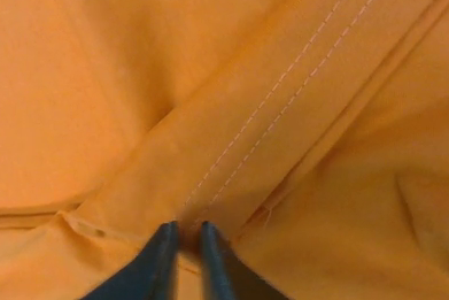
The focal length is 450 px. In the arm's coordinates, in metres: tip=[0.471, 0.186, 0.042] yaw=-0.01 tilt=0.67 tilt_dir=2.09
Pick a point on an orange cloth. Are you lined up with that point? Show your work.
Orange cloth: pixel (53, 76)
Spot straight below the gripper: (197, 224)
Error right in the picture ~ -0.067 m
Error up in the picture ~ 0.047 m
Picture right, in the arm's axes = (cos(yaw), sin(yaw)) = (cos(-0.01), sin(-0.01)) = (1.000, -0.010)
Picture up, in the arm's axes = (-sin(yaw), cos(yaw)) = (0.010, 1.000)
Move = error right * picture right + error up * picture up = -0.067 * (1.000, -0.010) + 0.047 * (0.010, 1.000) = (-0.067, 0.048) m
Target = tip + move = (0.471, 0.186) + (-0.067, 0.048) = (0.404, 0.234) m
Length of the move = sqrt((-0.067)**2 + 0.048**2) = 0.082 m
Lined up (within 0.02 m)? 0.082 >= 0.02, so no
